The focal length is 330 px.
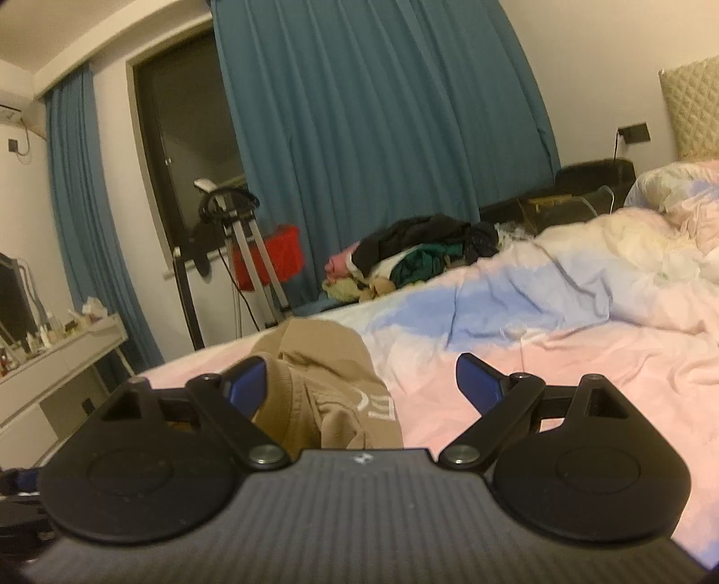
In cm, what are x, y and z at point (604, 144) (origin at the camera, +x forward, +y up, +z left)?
(127.3, 68.9, -122.1)

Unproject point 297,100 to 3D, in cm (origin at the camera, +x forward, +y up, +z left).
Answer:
(151.1, 91.4, 34.4)

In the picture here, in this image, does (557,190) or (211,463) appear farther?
(557,190)

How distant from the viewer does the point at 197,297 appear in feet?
5.540

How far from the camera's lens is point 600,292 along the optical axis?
371 millimetres

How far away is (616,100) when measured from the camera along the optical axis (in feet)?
3.496

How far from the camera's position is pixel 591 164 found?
1.314 m

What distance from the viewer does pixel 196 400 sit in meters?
0.074

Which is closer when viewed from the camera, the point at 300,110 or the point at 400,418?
the point at 400,418

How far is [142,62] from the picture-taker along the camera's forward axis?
4.720 feet

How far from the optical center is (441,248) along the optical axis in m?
1.234

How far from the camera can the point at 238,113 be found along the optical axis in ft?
4.704

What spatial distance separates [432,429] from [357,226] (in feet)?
4.748

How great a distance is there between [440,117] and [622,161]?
3.176 ft

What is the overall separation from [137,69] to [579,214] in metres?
2.559

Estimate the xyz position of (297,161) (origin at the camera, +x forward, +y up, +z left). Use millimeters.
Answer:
(1584, 591, 338)

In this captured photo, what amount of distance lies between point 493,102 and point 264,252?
1.478 m

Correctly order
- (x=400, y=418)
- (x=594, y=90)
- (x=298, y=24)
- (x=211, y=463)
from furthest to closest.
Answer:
(x=298, y=24) > (x=594, y=90) > (x=400, y=418) > (x=211, y=463)

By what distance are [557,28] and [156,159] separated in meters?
2.426

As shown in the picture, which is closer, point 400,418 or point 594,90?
point 400,418

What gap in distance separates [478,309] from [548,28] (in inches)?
72.07

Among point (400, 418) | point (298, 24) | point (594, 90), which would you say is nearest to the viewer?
point (400, 418)

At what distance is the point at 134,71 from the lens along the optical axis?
145.1 centimetres
